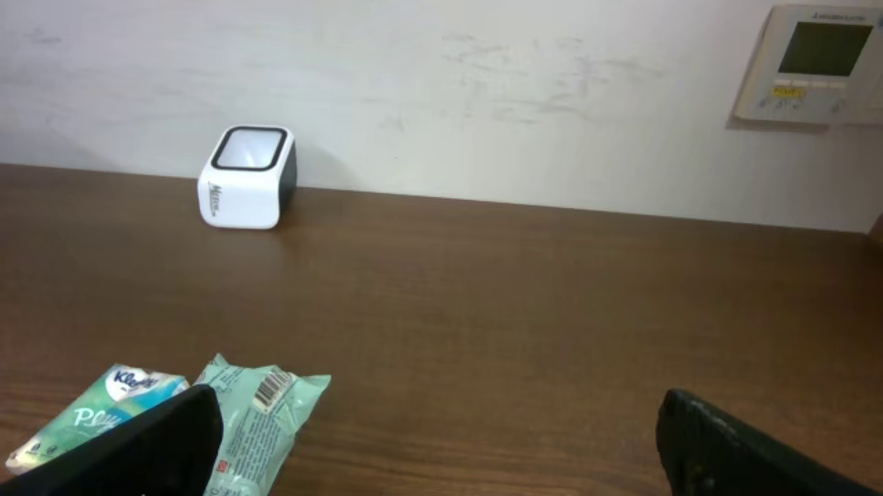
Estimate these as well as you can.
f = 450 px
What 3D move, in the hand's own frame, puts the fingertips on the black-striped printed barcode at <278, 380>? 9.7 centimetres to the left; 11.5 centimetres down; 13.9 centimetres forward
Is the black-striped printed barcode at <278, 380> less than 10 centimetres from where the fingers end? No
